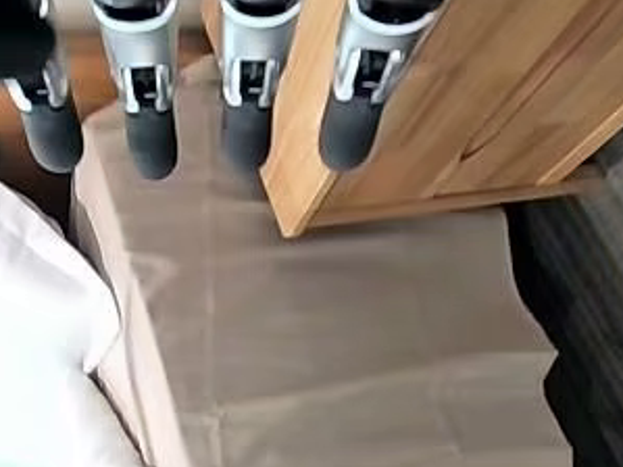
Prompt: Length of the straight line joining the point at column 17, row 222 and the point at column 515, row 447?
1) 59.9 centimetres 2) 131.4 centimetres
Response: 1

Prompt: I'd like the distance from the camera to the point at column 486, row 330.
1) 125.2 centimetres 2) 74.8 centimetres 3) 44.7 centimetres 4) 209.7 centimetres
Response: 2

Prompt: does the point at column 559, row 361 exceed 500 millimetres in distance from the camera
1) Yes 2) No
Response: 1

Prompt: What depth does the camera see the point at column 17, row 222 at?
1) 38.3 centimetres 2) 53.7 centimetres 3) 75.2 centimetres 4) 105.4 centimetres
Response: 3

